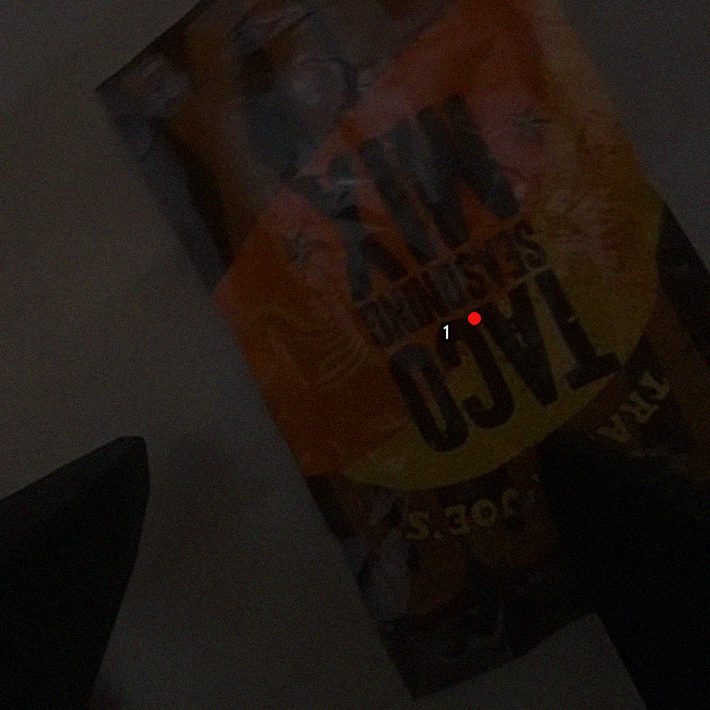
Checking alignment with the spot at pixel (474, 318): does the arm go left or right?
Right

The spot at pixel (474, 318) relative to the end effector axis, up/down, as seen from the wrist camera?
Up by 2.7 centimetres

